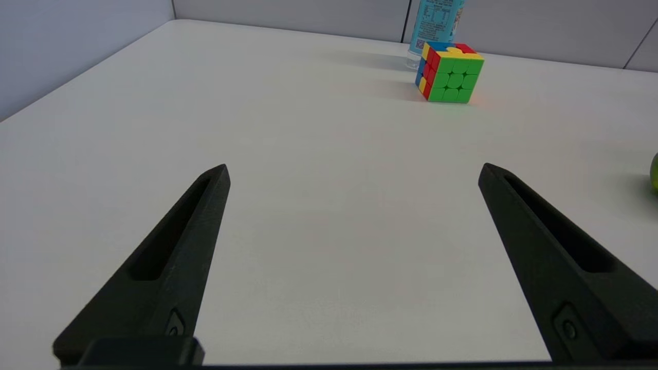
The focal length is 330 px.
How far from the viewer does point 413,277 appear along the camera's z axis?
0.702ft

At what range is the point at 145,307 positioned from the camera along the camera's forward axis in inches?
2.58

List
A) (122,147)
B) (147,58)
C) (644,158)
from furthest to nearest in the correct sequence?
(147,58) → (644,158) → (122,147)

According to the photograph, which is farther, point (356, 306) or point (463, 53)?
point (463, 53)

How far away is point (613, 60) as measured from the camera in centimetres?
59.1

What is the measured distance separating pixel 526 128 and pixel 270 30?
0.44m

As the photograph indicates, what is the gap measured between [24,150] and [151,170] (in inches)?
4.34

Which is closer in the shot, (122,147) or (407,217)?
(407,217)

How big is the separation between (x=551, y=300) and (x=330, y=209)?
0.18m

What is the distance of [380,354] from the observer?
17.5 cm

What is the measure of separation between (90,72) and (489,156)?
0.47m

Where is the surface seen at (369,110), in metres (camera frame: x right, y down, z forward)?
(0.041, -0.091, 0.383)

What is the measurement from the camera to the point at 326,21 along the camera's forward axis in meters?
0.58

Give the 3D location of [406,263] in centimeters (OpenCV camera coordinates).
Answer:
(4.9, 5.0, 22.2)

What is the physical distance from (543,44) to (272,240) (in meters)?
0.61

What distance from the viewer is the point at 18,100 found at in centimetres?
32.7

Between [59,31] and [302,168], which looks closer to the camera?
[302,168]

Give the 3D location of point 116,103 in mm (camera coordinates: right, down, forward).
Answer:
(-229, -91, 346)

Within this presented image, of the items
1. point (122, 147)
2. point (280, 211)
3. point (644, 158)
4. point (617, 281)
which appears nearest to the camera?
point (617, 281)

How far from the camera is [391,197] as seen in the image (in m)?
0.27

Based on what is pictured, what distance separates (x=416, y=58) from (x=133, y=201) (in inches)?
16.42

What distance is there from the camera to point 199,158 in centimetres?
28.7

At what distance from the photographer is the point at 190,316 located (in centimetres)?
8.1
